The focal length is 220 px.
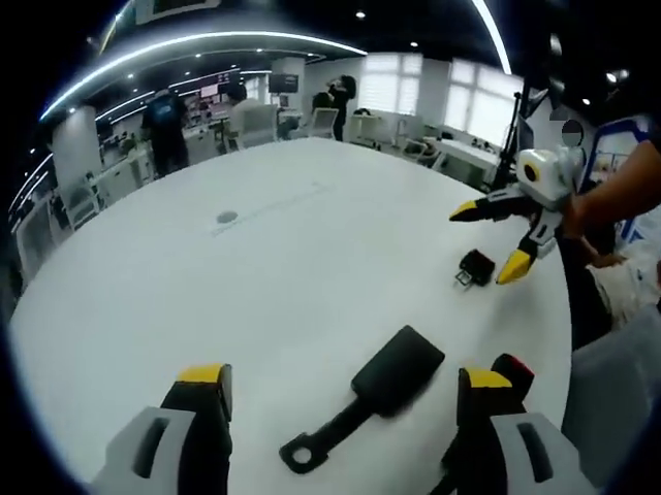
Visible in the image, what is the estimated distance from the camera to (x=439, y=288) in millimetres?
272

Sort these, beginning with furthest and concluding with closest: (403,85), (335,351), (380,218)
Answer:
1. (403,85)
2. (380,218)
3. (335,351)

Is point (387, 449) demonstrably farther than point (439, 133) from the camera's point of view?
No

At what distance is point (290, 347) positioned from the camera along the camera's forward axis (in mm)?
194

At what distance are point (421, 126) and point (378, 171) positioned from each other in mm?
4305

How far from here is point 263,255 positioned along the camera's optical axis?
0.286 metres

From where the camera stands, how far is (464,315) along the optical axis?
0.789 ft

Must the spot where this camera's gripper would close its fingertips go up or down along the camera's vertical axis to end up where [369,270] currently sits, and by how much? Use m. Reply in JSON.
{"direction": "up", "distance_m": 0.052}

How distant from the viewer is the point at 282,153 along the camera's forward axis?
27.94 inches

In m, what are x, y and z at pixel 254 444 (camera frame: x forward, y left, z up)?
(0.120, 0.068, -0.142)

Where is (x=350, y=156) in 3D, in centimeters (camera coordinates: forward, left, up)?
(73.6, -3.7, 40.2)

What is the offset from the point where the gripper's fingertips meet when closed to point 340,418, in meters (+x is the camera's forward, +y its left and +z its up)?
(0.031, 0.004, -0.065)

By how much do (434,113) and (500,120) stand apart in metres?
1.408

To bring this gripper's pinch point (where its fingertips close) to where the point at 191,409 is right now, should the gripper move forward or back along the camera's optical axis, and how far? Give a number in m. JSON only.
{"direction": "back", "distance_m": 0.061}

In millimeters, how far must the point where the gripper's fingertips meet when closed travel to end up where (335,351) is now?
85

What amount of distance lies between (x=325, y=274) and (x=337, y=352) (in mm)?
104

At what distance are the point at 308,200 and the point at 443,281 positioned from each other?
29.1 cm

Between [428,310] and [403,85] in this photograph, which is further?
[403,85]

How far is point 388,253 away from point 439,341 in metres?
0.151

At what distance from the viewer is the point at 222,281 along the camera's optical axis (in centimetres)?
24.4

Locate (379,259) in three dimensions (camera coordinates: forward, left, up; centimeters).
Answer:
(30.4, -5.4, 0.9)

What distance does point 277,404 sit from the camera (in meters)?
0.151

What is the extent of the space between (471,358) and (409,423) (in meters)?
0.104

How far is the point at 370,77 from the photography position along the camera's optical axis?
3.627m

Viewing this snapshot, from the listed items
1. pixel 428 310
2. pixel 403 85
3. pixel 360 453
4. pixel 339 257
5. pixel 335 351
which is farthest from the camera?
pixel 403 85

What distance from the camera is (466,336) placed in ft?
0.711
